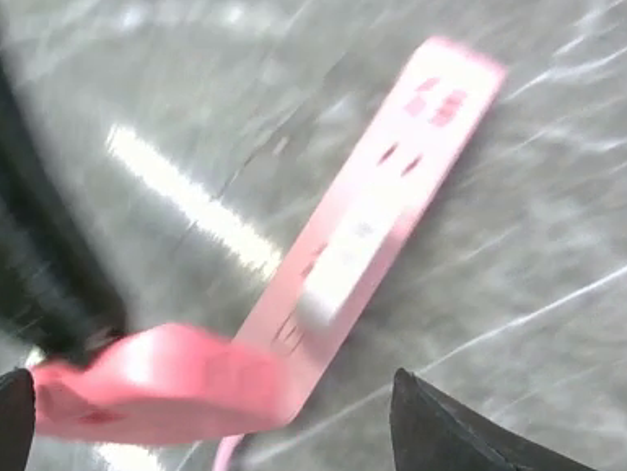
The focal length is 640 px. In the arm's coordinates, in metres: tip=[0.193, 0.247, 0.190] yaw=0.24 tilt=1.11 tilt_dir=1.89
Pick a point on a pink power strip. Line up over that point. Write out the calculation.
Pink power strip: at (173, 385)
Where the gripper would land: (207, 389)
Error right in the image ≈ -0.006 m
Error up in the image ≈ -0.001 m
Image right, in the arm's axes = (cos(yaw), sin(yaw)) = (cos(0.24), sin(0.24)) = (0.971, 0.238)
Image up, in the arm's axes = (-sin(yaw), cos(yaw)) = (-0.238, 0.971)
Move = error right × image right + error up × image up = -0.006 × (0.971, 0.238) + (-0.001) × (-0.238, 0.971) = (-0.006, -0.002) m
Goal = tip + move = (0.193, 0.247) + (-0.006, -0.002) = (0.187, 0.245) m
Distance to move = √((-0.006)² + (-0.002)²) = 0.006 m
Lined up already (within 0.02 m)? 0.006 < 0.02, so yes
